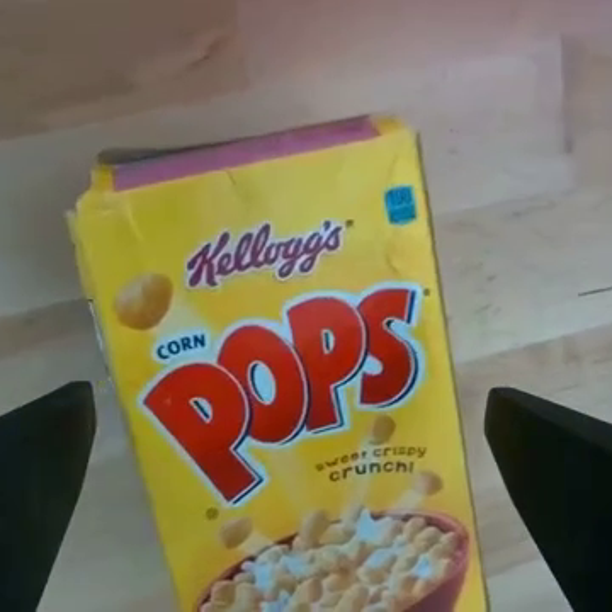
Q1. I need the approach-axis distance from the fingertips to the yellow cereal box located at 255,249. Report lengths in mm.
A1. 12 millimeters.

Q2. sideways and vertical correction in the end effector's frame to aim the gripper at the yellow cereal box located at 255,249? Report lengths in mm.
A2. Left: 7 millimeters / up: 29 millimeters.

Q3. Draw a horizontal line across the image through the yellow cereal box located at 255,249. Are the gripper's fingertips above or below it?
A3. Below.

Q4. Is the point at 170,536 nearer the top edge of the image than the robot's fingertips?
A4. No.

